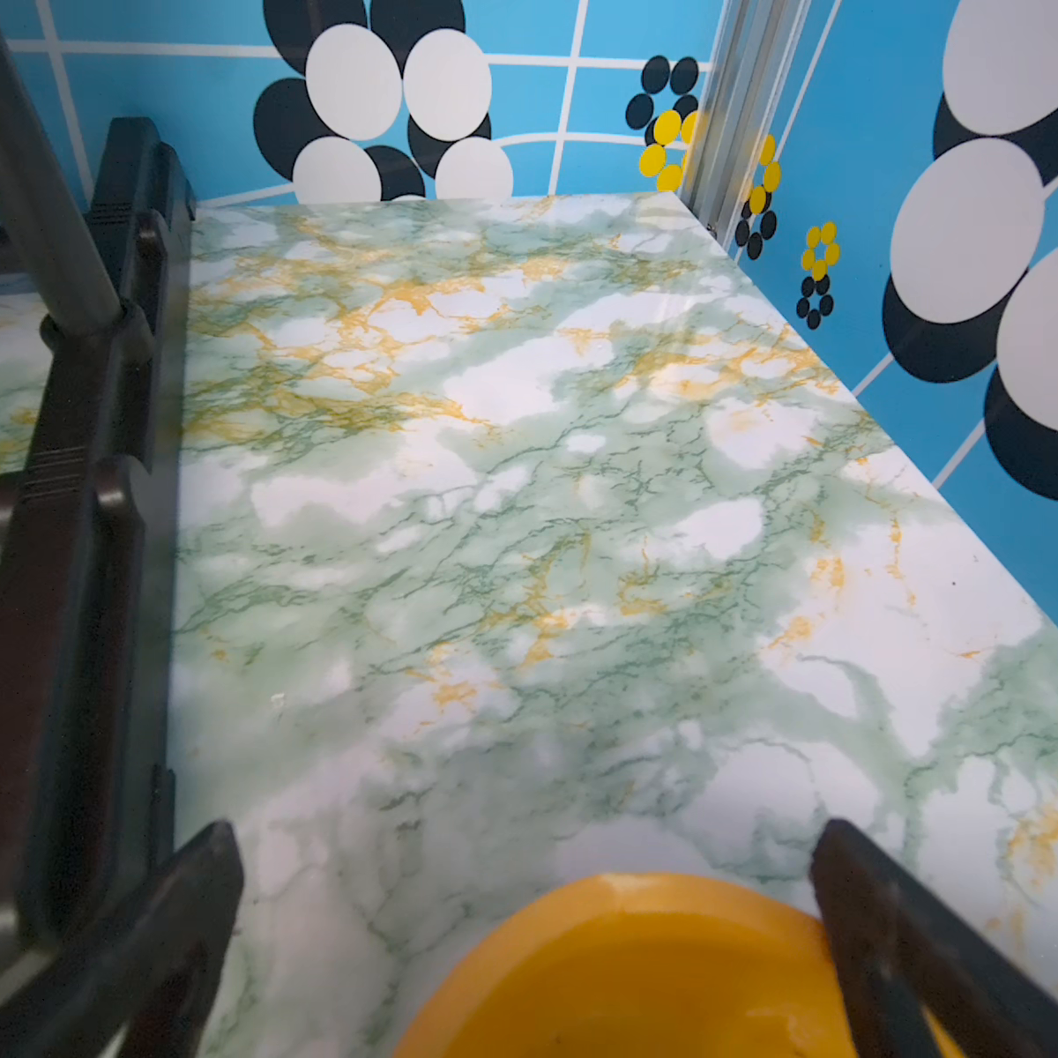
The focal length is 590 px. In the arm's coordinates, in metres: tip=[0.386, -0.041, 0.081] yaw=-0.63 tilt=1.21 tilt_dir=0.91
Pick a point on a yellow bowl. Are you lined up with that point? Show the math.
Yellow bowl: pixel (616, 964)
Where the gripper would land, going straight down: (488, 939)
Gap right in the image ~ 0.019 m
Gap up in the image ~ -0.011 m
Image right, in the arm's axes = (cos(yaw), sin(yaw)) = (cos(-0.63), sin(-0.63)) = (0.808, -0.589)
Image up, in the arm's axes = (-sin(yaw), cos(yaw)) = (0.589, 0.808)
Move = gap right * image right + gap up * image up = 0.019 * (0.808, -0.589) + (-0.011) * (0.589, 0.808) = (0.009, -0.020) m
New position = tip + move = (0.386, -0.041) + (0.009, -0.020) = (0.395, -0.061) m
Length of the move = sqrt(0.009**2 + (-0.020)**2) = 0.022 m
Lined up (within 0.02 m)? 0.022 >= 0.02, so no
